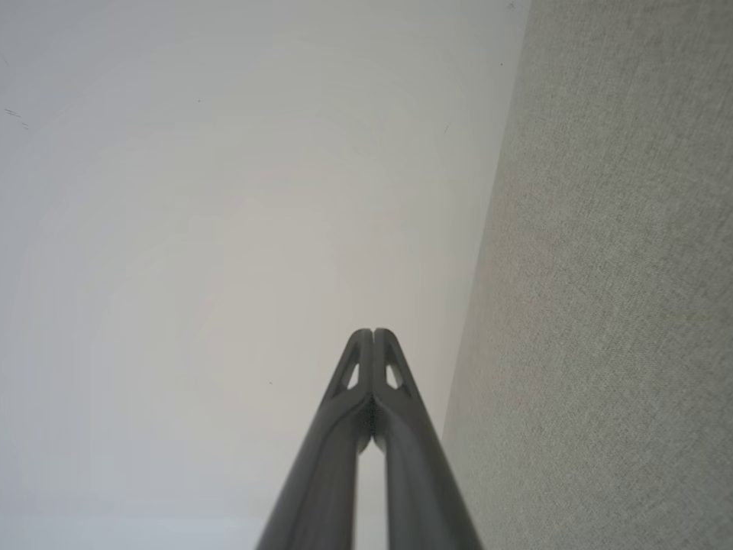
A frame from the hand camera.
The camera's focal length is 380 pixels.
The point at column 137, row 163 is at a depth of 47.8 centimeters.
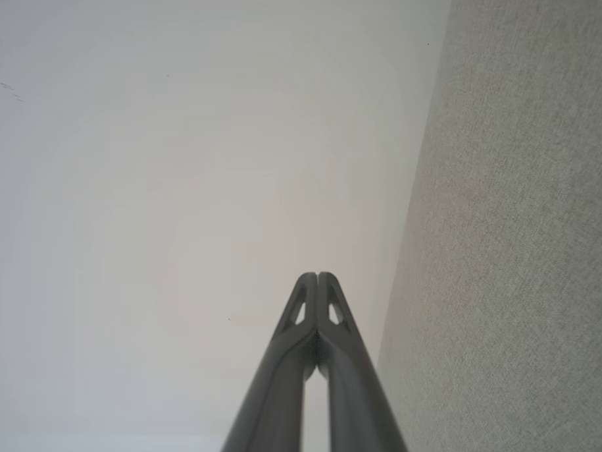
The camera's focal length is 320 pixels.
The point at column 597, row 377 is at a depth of 13.5 centimeters.
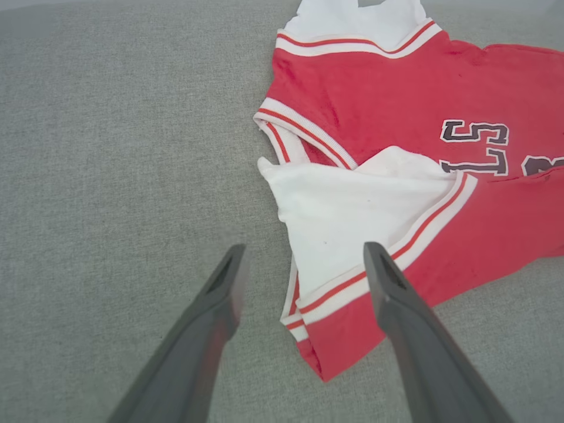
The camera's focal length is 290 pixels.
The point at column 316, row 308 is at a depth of 17.7 centimeters.
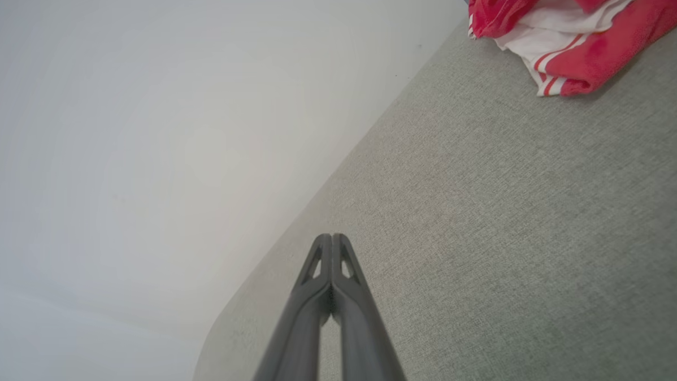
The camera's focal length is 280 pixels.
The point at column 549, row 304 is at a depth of 13.6 centimeters.
